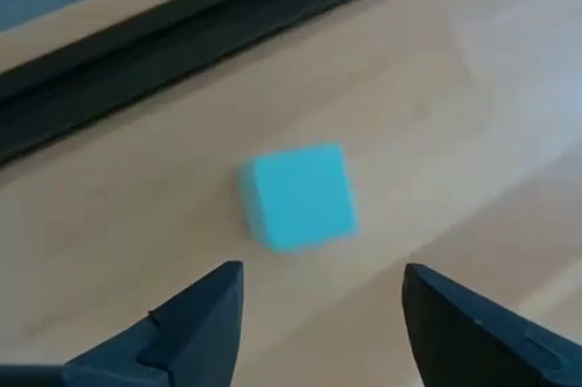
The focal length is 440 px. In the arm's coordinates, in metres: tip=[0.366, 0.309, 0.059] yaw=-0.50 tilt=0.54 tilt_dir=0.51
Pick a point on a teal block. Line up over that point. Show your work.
Teal block: at (297, 190)
Spot straight below the gripper: (267, 276)
Gap right in the picture ≈ 0.002 m
Gap up in the picture ≈ 0.028 m
Picture right, in the arm's axes = (cos(yaw), sin(yaw)) = (cos(-0.50), sin(-0.50)) = (0.878, -0.479)
Picture up, in the arm's axes = (-sin(yaw), cos(yaw)) = (0.479, 0.878)
Move = gap right * picture right + gap up * picture up = 0.002 * (0.878, -0.479) + 0.028 * (0.479, 0.878) = (0.015, 0.024) m
Goal = tip + move = (0.366, 0.309) + (0.015, 0.024) = (0.381, 0.333) m
Distance to move = sqrt(0.015^2 + 0.024^2) = 0.028 m
Already lined up (within 0.02 m)? 0.028 >= 0.02, so no
